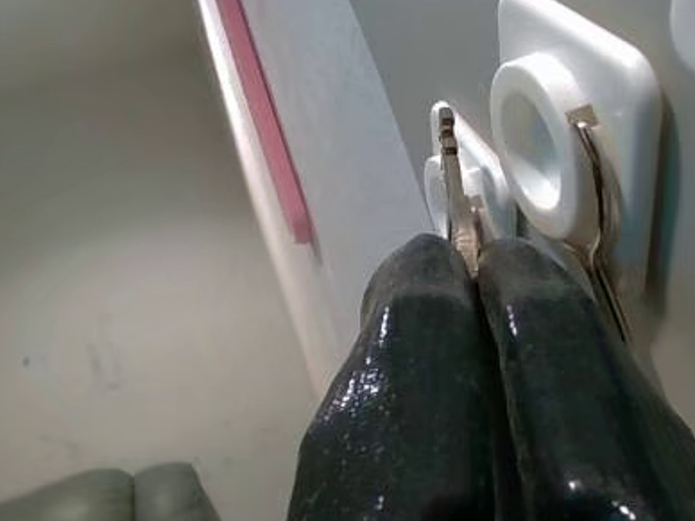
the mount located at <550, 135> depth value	11.1 cm
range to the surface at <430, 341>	6.7 cm
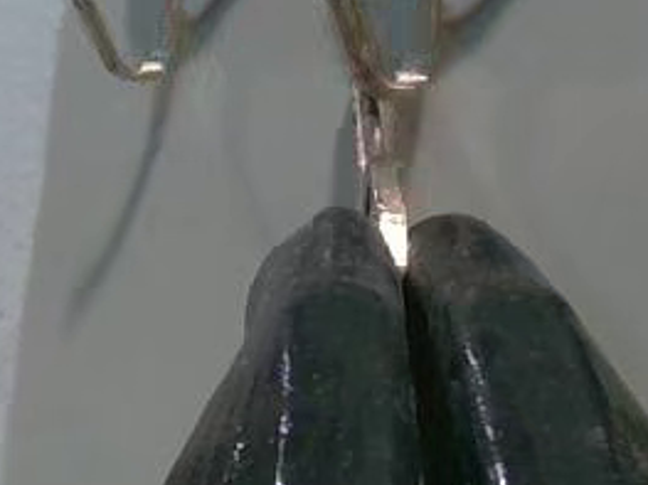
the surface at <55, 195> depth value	21.5 cm
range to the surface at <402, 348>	7.6 cm
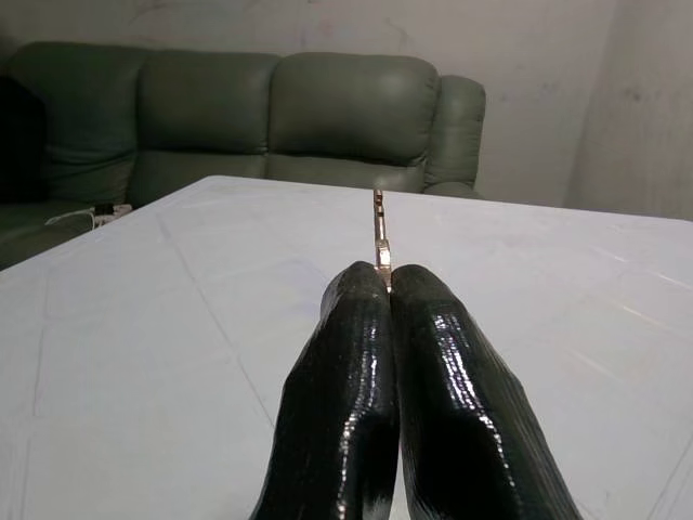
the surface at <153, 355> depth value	28.2 cm
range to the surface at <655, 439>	24.4 cm
